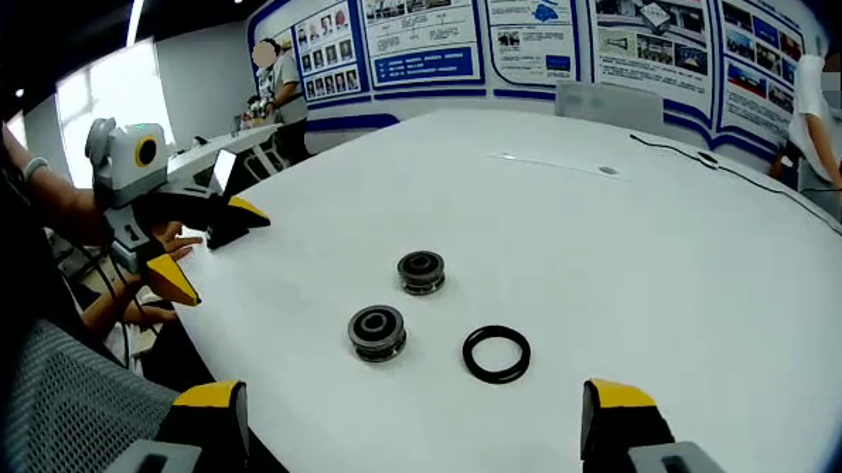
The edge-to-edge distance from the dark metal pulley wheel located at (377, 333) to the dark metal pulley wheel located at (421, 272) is 3.6 cm.
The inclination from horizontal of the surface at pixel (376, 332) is 3°.
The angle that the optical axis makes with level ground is 31°.
